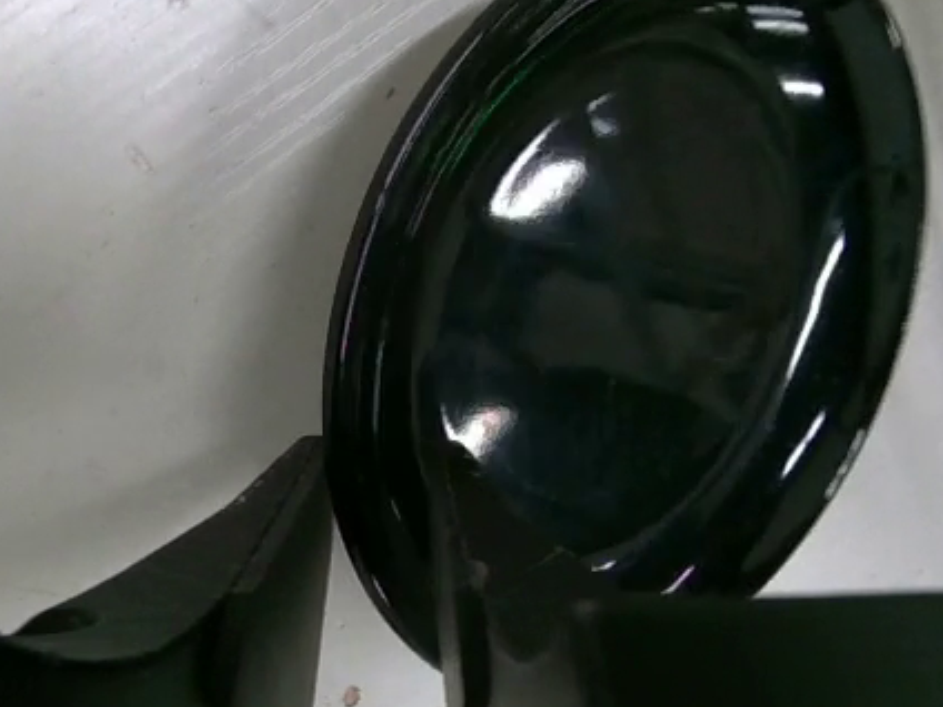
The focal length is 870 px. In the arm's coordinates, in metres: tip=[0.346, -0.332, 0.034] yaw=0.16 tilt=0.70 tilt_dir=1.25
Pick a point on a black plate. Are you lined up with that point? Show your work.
Black plate: at (648, 261)
Spot straight below the gripper: (363, 443)
Offset right in the picture ≈ 0.063 m
Offset up in the picture ≈ 0.027 m
Picture right, in the arm's axes = (cos(yaw), sin(yaw)) = (cos(0.16), sin(0.16)) = (0.987, 0.159)
Picture up, in the arm's axes = (-sin(yaw), cos(yaw)) = (-0.159, 0.987)
Move = offset right × picture right + offset up × picture up = 0.063 × (0.987, 0.159) + 0.027 × (-0.159, 0.987) = (0.058, 0.037) m
Goal = tip + move = (0.346, -0.332) + (0.058, 0.037) = (0.404, -0.295) m
Length of the move = √(0.058² + 0.037²) = 0.069 m
Lined up (within 0.02 m)? 0.069 ≥ 0.02, so no
